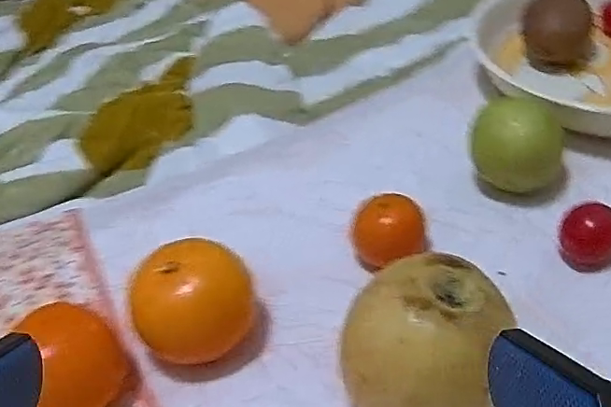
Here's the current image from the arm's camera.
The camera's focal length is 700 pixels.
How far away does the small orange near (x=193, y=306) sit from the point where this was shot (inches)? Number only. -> 11.5
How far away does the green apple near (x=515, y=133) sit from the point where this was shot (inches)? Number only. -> 13.4
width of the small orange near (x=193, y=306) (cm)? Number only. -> 5.4
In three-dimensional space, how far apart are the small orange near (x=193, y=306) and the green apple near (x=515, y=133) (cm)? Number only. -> 18.3
